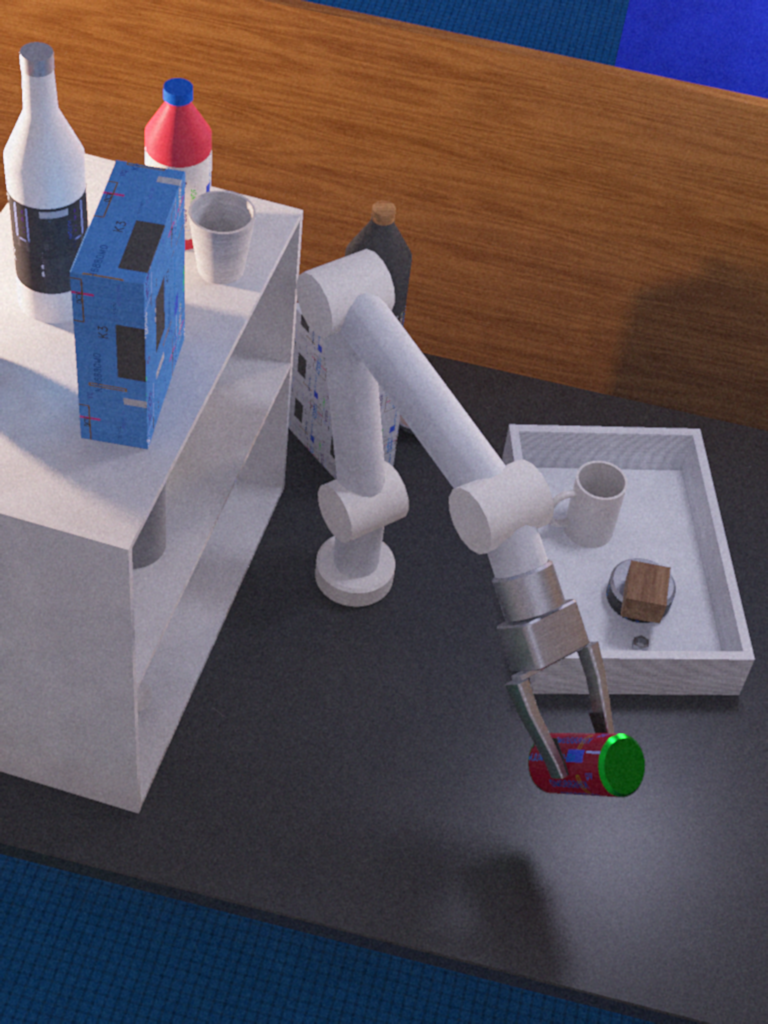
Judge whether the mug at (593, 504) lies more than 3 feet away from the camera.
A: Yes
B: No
A
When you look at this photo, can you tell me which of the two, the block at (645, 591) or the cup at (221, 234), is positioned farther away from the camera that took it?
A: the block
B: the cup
A
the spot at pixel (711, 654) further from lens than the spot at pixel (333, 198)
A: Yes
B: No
B
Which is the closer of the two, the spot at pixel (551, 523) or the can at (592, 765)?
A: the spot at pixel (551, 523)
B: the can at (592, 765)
B
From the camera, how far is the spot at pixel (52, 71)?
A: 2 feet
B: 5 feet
B
